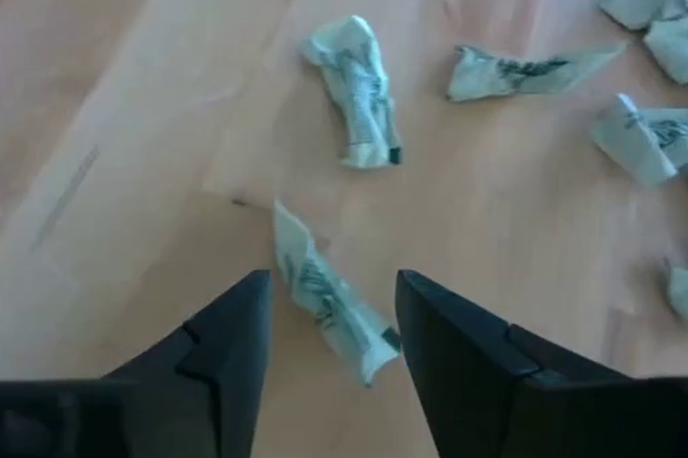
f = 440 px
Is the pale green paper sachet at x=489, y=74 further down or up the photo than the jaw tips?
Up
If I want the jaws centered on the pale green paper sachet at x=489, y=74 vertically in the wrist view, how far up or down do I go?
Up 5 centimeters
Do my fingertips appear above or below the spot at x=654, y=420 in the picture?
Above
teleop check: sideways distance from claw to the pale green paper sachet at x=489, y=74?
Right 5 centimeters
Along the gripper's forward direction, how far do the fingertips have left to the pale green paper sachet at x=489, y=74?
About 6 centimeters
